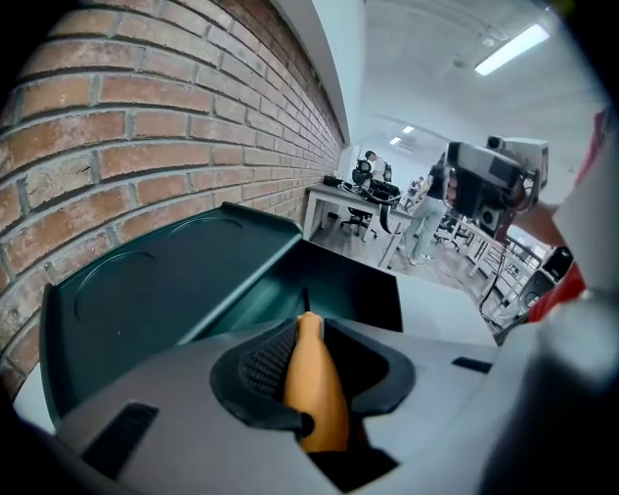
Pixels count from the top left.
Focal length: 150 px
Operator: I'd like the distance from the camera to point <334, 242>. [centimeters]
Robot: 232 cm.
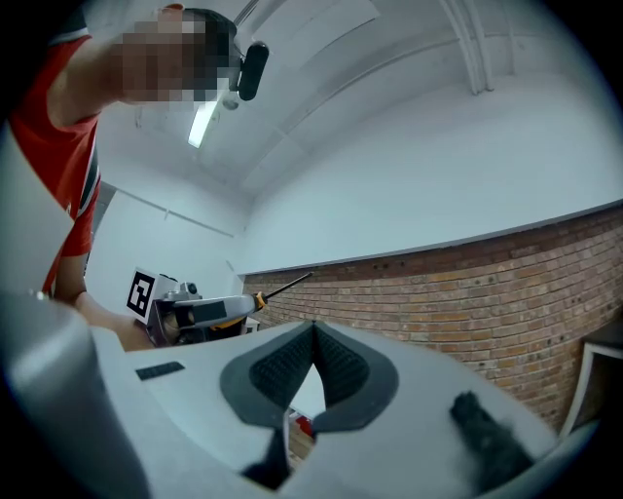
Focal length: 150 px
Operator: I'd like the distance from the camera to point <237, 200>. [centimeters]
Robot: 280 cm.
